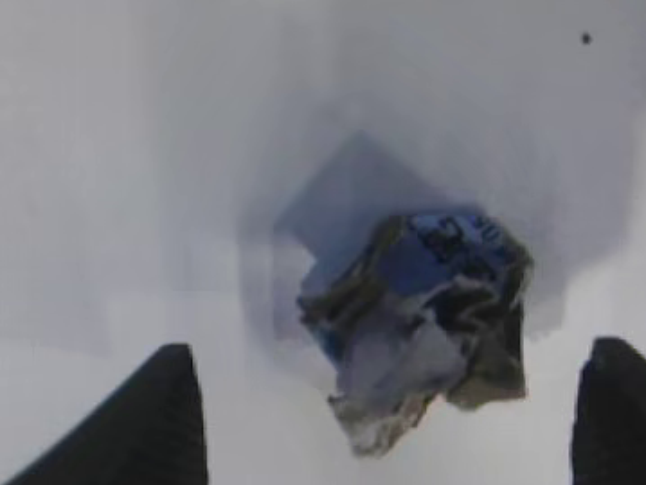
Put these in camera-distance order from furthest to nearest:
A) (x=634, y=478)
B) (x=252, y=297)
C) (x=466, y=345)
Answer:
(x=252, y=297) > (x=466, y=345) > (x=634, y=478)

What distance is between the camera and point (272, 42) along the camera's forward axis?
0.394 feet

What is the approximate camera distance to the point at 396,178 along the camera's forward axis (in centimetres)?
12.8

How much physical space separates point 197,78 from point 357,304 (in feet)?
0.126

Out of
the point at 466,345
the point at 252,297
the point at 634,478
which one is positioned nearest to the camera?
the point at 634,478

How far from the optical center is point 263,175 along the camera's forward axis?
129 millimetres

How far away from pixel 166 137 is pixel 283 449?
0.056m

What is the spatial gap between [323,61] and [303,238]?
0.089 feet

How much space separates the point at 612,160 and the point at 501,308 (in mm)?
28

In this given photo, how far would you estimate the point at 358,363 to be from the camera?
0.388 ft

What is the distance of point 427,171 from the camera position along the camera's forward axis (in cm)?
12.7

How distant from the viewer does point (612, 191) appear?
0.418 feet

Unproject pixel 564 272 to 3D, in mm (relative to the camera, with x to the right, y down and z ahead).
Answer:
(37, 5, 133)

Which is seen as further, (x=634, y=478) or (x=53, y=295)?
(x=53, y=295)

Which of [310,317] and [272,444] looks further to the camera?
[272,444]

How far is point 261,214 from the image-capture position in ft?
0.431

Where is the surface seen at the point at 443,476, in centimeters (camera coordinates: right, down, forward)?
(2.0, 3.9, 15.0)

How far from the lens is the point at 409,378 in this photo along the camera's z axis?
0.370 feet

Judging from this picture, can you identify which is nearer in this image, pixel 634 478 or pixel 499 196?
pixel 634 478

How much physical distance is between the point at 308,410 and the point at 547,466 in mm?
41

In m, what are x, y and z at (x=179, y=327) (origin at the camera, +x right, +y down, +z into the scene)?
(-0.022, 0.013, 0.140)

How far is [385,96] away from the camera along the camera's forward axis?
0.123m

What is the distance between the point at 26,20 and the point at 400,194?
0.185 feet
